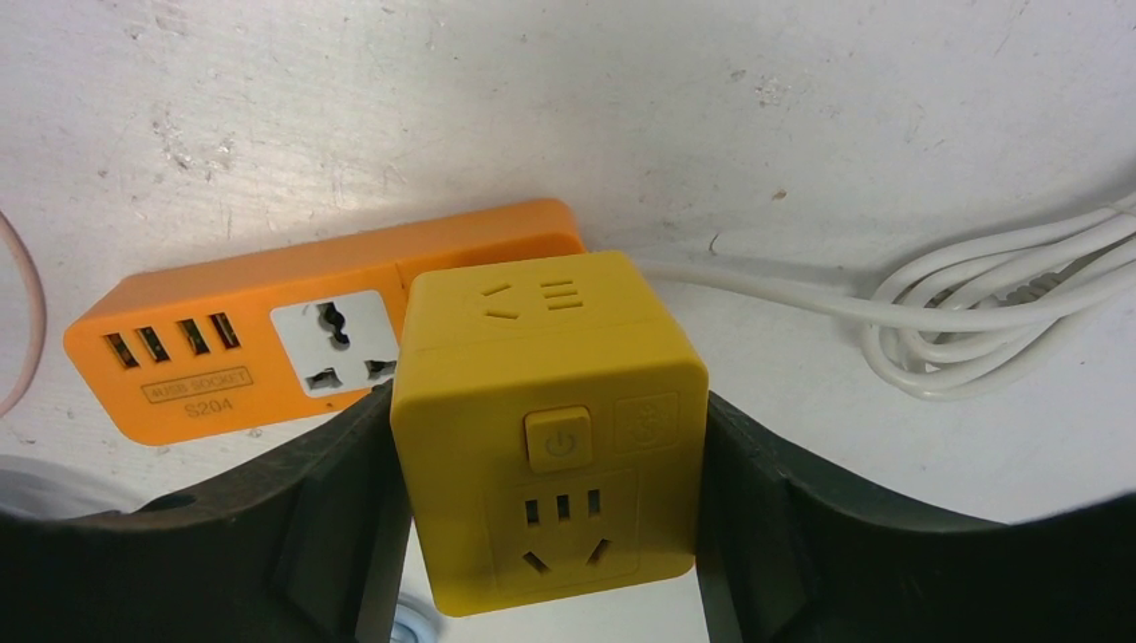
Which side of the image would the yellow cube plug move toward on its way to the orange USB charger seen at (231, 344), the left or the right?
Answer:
Left.
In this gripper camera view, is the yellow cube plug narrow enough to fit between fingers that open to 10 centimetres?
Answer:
Yes.
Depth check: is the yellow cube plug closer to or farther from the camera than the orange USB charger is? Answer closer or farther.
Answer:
Closer.
